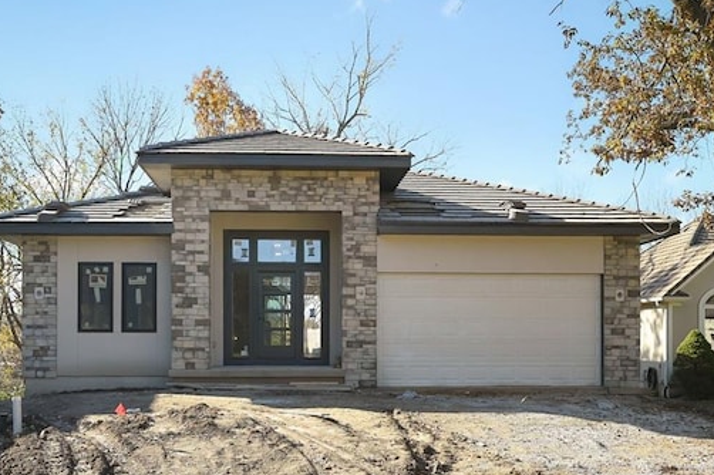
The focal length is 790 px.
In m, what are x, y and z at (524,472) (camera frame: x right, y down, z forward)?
(1.81, 2.55, 8.58)

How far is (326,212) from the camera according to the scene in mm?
15489

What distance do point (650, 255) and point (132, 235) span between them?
16892mm

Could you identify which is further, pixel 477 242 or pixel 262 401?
pixel 477 242

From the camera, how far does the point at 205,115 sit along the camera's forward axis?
31753 millimetres

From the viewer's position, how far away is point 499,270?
15344 millimetres

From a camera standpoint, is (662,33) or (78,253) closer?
(662,33)

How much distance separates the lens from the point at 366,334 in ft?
48.9

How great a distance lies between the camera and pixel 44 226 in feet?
49.1

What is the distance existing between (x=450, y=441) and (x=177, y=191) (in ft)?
24.8

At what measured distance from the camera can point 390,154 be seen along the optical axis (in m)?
14.9

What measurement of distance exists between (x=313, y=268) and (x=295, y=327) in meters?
1.30

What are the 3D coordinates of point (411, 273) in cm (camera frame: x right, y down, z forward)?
(105, 70, 1521)

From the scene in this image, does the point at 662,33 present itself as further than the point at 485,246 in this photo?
No

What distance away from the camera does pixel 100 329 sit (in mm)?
15334

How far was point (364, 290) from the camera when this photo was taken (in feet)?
49.1

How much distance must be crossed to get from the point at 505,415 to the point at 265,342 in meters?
5.89

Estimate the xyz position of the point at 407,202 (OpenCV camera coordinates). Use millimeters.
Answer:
(1023, -706, 16180)

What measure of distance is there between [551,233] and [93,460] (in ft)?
31.3

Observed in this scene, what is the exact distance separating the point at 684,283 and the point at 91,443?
53.7 feet

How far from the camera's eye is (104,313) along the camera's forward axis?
15.4 metres
